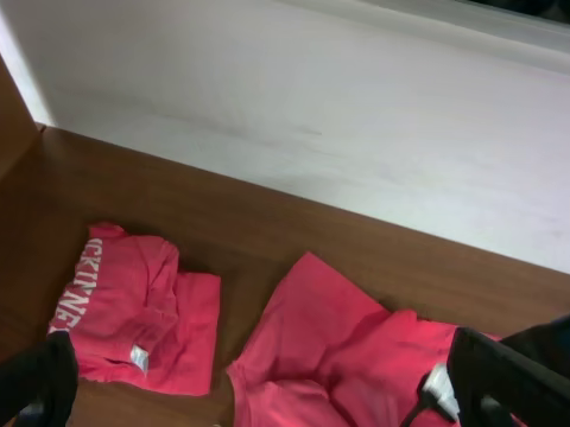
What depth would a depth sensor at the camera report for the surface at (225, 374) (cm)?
55.6

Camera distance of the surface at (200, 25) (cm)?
51.9

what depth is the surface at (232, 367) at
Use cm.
54.9

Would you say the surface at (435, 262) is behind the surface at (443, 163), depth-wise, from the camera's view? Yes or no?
Yes

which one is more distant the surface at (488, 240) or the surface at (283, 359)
surface at (488, 240)

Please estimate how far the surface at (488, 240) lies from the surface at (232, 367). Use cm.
52.1

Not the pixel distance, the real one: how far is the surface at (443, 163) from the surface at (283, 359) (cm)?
38.9

